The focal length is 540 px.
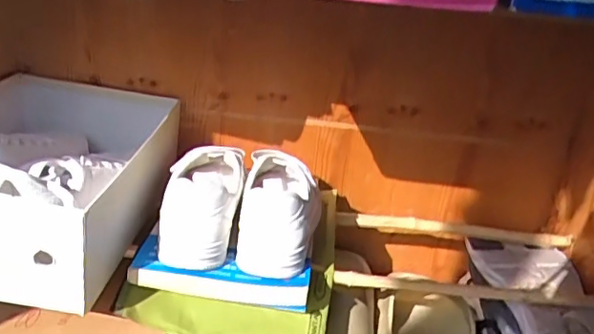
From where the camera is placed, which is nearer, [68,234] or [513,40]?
[68,234]

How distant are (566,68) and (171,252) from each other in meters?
0.512

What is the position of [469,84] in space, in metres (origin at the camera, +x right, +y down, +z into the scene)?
(0.212, -0.101, 0.664)

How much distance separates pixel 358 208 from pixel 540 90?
0.272m

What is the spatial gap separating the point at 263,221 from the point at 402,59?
29.3cm

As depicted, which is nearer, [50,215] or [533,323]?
[50,215]

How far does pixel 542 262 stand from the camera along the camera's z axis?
0.628m

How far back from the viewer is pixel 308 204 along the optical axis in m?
0.499

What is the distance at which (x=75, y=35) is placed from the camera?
0.537 metres

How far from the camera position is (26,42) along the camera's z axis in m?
0.585

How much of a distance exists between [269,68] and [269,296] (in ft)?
0.806

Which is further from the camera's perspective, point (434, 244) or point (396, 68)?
point (434, 244)

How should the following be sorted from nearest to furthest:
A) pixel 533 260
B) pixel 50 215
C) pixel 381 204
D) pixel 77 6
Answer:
1. pixel 50 215
2. pixel 77 6
3. pixel 533 260
4. pixel 381 204

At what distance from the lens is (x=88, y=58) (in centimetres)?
58.1

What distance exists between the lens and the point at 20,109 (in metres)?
0.623

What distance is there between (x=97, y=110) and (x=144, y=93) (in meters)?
0.068

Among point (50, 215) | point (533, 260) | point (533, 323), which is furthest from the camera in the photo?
point (533, 260)

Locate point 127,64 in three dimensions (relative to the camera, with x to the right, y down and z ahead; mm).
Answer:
(-176, -107, 561)

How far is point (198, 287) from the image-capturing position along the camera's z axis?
1.571 feet

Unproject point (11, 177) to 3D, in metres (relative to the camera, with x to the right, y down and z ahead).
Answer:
(-0.225, 0.009, 0.426)

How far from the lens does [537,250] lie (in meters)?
0.650

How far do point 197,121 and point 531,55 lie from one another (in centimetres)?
41.7

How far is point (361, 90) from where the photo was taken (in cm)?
65.2
